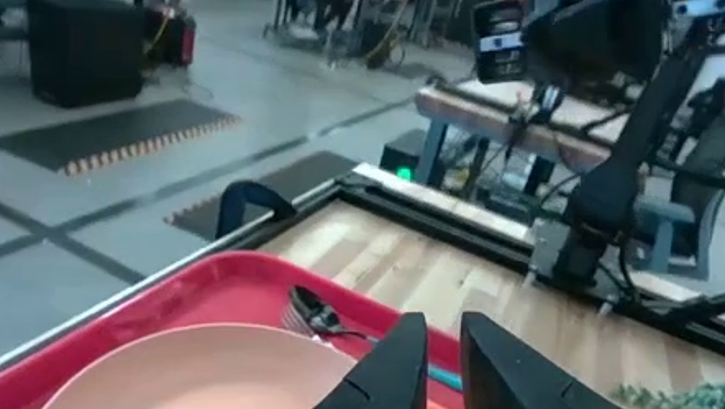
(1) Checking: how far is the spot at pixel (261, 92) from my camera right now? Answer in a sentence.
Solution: Measured from the camera, the spot at pixel (261, 92) is 436.5cm away.
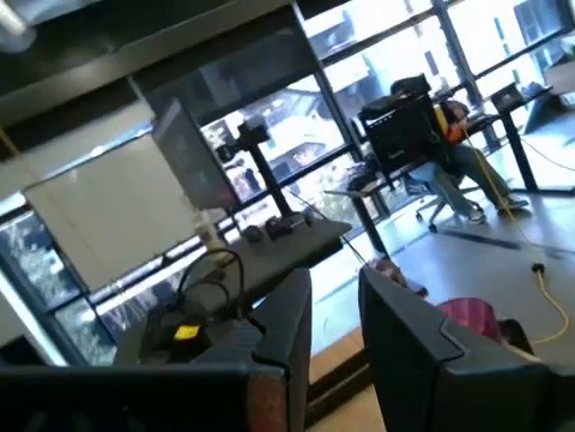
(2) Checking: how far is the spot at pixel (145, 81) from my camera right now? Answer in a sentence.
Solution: Measured from the camera, the spot at pixel (145, 81) is 330.8cm away.
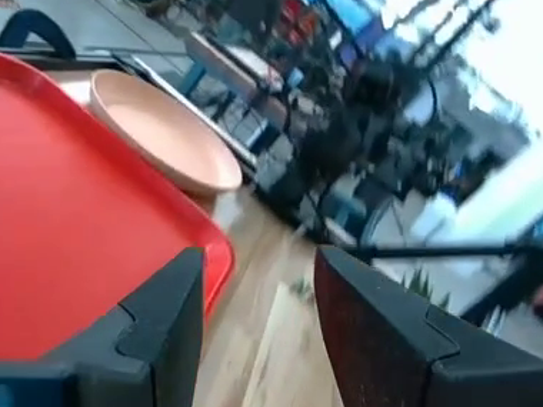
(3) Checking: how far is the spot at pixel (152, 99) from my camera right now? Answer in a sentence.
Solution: Measured from the camera, the spot at pixel (152, 99) is 72.8cm away.
